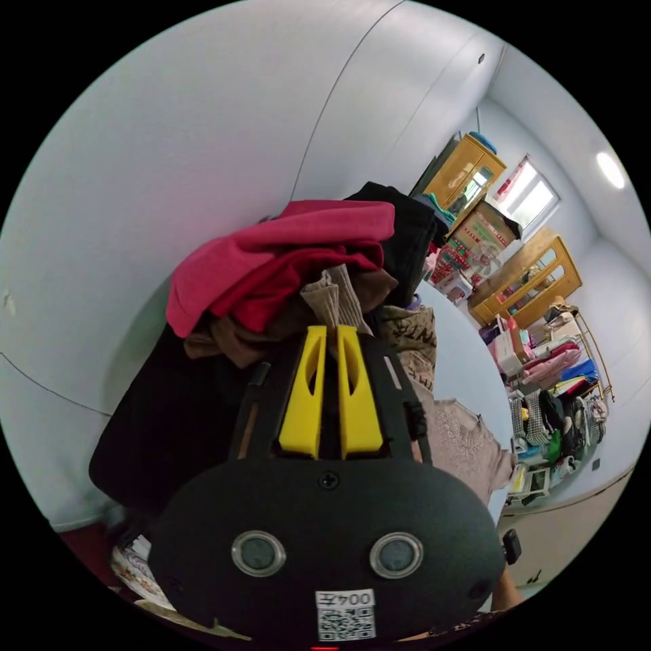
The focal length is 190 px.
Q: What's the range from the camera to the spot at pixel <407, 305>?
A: 18.6 in
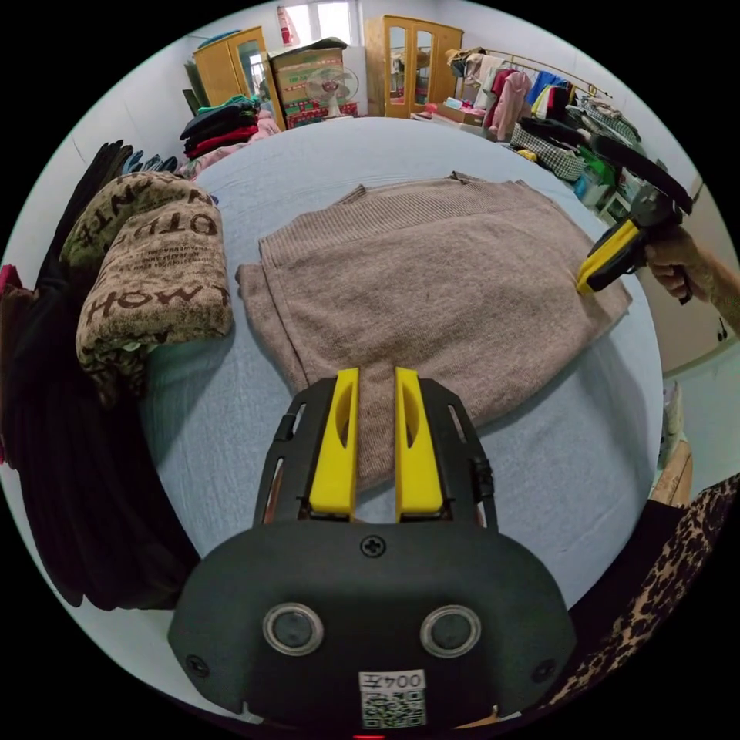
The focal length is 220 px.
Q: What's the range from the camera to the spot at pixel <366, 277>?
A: 7.8 in
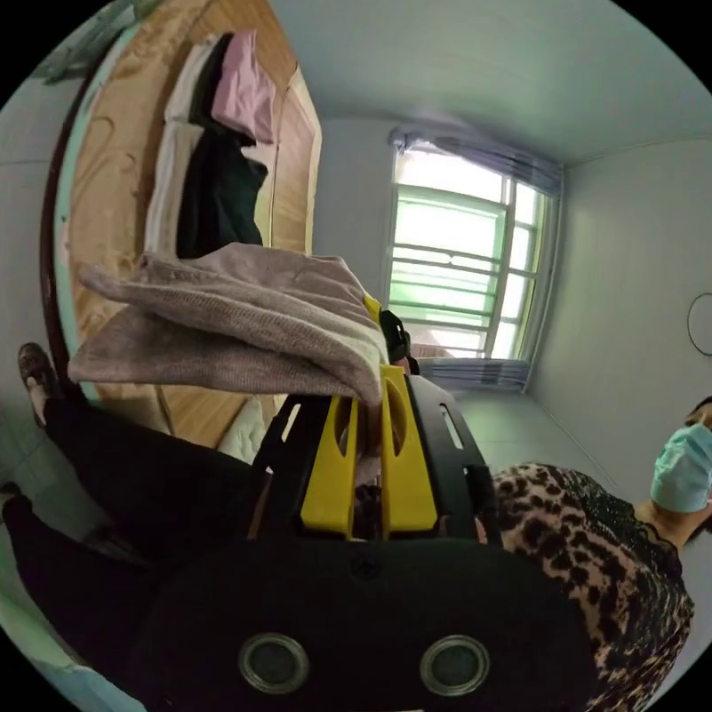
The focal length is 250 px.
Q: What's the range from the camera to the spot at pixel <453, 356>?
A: 123.7 in
